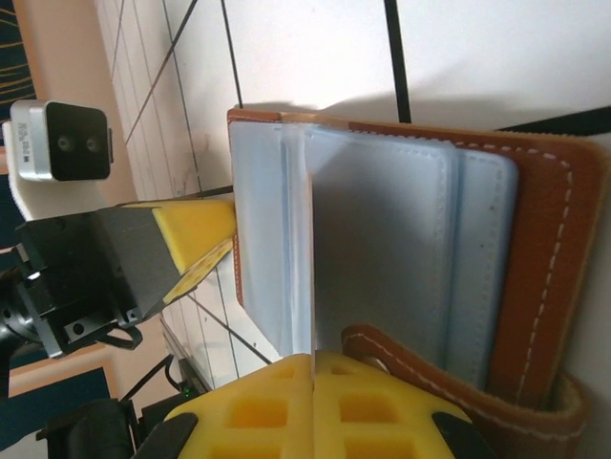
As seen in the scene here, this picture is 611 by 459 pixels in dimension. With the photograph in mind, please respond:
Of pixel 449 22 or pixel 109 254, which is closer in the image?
pixel 449 22

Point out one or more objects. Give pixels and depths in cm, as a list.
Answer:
- open holder [535,249]: 6.2 cm
- brown strap [430,367]: 7.2 cm

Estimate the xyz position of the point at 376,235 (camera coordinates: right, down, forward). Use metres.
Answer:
(0.017, 0.000, 0.088)

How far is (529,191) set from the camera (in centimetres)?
6.0

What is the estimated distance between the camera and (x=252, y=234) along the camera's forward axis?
16.2 cm

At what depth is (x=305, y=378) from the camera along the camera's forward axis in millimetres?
76

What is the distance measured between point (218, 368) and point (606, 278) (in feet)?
1.096

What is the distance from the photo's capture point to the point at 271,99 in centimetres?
14.7

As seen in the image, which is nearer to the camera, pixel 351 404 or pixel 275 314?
pixel 351 404

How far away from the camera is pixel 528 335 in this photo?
6.5 centimetres

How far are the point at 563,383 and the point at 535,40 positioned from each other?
2.32 inches

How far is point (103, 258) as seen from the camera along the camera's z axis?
197 mm

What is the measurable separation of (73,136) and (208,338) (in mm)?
210

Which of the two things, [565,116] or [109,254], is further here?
[109,254]

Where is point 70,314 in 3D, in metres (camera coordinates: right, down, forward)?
(-0.120, 0.041, 0.191)

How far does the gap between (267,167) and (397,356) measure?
0.083m

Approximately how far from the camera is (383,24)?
90 millimetres

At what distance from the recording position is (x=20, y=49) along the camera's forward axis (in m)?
0.581
